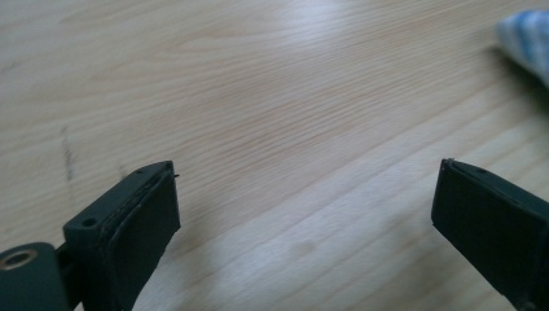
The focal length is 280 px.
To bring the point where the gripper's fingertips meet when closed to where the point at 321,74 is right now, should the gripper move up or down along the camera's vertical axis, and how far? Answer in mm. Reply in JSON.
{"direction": "up", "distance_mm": 48}

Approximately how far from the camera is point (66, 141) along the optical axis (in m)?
0.13

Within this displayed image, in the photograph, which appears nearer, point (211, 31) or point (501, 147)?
point (501, 147)

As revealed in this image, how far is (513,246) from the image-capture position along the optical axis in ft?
0.20

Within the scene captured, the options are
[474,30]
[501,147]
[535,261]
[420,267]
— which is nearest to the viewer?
[535,261]

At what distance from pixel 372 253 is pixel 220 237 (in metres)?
0.06

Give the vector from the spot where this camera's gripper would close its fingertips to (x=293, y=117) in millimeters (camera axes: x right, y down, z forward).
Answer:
(-1, -25, 16)

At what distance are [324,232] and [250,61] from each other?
9.3 centimetres

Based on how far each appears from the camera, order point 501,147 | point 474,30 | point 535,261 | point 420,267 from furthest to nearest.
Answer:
point 474,30, point 501,147, point 420,267, point 535,261

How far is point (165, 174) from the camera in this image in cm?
8.1

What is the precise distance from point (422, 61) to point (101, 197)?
0.499 ft

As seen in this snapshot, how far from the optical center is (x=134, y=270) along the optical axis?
6.6 cm

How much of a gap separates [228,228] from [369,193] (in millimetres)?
57

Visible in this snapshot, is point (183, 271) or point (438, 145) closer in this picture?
point (183, 271)

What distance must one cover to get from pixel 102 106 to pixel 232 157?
0.07m

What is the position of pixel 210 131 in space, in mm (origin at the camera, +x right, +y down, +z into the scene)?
(-29, -11, 127)

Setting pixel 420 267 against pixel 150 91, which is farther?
pixel 150 91

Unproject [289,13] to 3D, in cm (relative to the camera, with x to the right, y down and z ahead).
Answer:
(0.9, -8.3, 16.4)

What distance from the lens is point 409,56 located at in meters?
0.15

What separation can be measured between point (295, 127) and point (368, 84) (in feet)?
0.14

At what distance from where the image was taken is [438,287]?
3.76 inches

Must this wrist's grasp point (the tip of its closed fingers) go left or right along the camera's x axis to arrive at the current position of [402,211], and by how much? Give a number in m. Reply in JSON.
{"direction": "right", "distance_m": 0.039}

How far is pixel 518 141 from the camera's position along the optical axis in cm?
12.1

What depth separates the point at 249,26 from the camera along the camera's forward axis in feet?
0.52

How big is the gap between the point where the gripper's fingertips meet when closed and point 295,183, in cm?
0.4

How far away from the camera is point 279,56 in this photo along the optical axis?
5.81 inches

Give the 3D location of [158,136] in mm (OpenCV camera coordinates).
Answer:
(-52, -9, 126)
